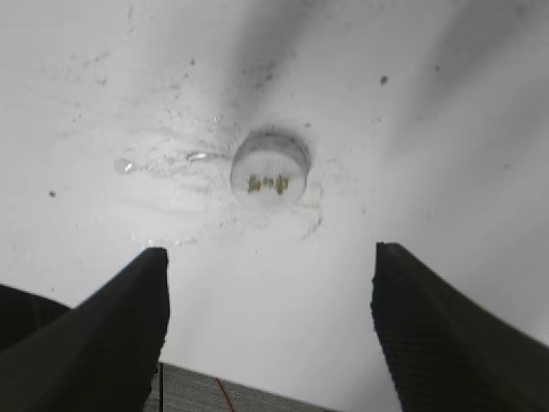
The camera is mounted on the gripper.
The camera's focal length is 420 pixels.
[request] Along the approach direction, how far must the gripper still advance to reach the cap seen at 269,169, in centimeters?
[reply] It's 4.5 centimeters.
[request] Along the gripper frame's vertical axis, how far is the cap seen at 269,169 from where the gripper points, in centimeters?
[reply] About 1.6 centimeters up.
